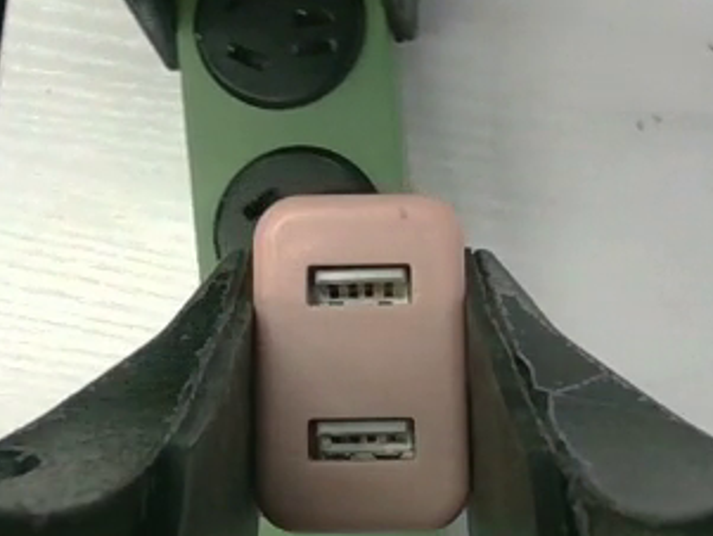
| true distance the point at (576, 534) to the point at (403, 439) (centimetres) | 7 |
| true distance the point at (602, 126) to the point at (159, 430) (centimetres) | 17 |
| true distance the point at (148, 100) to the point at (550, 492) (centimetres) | 20 |
